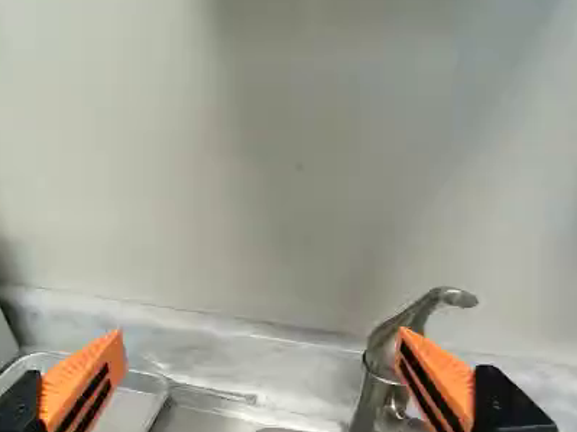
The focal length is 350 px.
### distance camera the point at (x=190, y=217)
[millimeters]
Estimated at 390 millimeters.

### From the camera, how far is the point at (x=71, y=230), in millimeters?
420 millimeters.

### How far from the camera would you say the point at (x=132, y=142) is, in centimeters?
It's roughly 36.6 centimeters from the lens.

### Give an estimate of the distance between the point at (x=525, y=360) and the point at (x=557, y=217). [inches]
roughly 6.8 inches

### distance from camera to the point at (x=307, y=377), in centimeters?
It's roughly 41.7 centimeters from the lens.

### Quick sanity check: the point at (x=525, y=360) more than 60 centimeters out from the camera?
no

